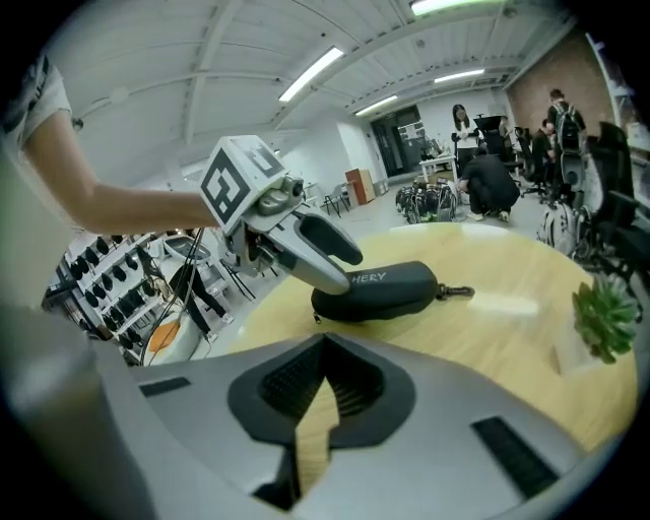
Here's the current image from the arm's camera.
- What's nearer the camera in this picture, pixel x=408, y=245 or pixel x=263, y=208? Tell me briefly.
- Should be pixel x=263, y=208.
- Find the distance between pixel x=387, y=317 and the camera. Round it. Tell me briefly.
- Looks like 0.16 m.
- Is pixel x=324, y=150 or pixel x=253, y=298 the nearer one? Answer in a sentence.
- I'd say pixel x=253, y=298.
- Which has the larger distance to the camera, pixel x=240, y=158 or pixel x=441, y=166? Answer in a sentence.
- Pixel x=441, y=166 is further.
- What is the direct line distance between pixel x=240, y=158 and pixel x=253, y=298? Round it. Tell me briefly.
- About 2.03 m.
